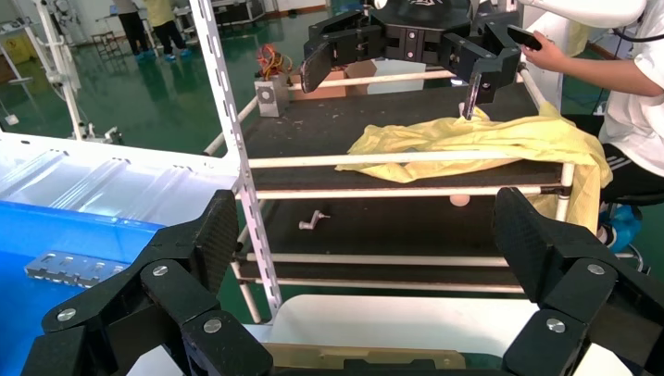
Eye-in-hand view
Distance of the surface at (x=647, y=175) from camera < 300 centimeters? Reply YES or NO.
YES
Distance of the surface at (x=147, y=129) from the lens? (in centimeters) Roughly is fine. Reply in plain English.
From the lens, the surface at (x=147, y=129) is about 363 centimeters away.
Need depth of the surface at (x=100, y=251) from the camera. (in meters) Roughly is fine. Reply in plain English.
The surface at (x=100, y=251) is at a depth of 0.48 meters.
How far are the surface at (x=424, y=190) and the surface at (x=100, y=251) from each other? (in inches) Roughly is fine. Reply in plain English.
A string stretched from the surface at (x=424, y=190) to the surface at (x=100, y=251) would measure 31 inches.
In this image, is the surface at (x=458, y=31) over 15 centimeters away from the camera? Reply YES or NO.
YES
